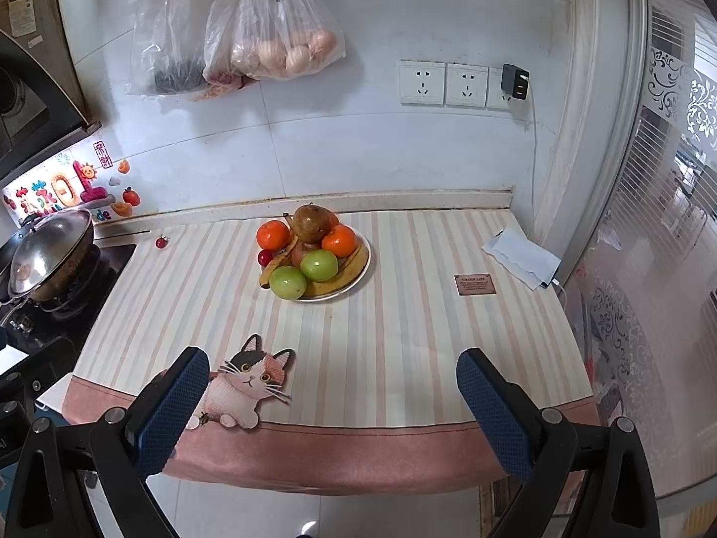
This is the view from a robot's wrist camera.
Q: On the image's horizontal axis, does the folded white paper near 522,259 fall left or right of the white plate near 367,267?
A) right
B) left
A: A)
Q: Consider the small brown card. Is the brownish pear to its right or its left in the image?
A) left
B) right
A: A)
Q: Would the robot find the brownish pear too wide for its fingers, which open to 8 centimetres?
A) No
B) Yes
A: A)
